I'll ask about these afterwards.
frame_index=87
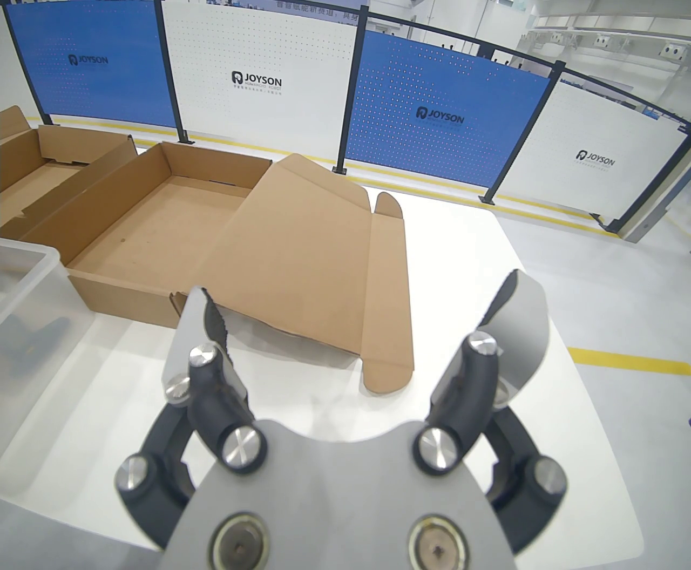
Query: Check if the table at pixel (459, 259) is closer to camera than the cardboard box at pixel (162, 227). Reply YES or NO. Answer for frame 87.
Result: NO
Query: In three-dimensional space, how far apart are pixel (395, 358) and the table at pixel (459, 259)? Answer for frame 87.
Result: ~24.5 centimetres
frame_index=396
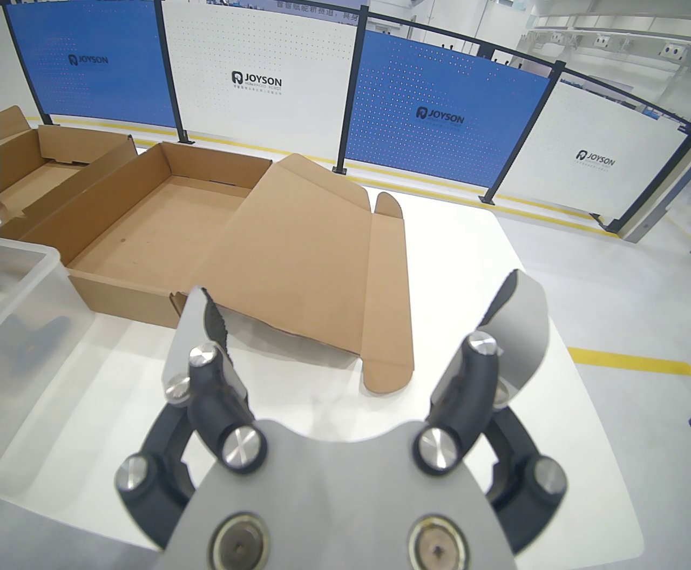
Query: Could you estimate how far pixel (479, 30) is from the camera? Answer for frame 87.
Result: ~214.4 centimetres
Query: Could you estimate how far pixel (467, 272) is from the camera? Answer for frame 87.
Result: ~43.9 centimetres
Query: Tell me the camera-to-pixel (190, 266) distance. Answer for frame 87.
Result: ~35.3 centimetres
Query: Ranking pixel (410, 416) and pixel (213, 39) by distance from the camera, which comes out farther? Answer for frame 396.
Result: Pixel (213, 39)
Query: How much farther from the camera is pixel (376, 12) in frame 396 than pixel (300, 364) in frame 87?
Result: 140.6 centimetres
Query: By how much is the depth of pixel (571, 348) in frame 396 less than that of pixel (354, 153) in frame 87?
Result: 96.1 centimetres
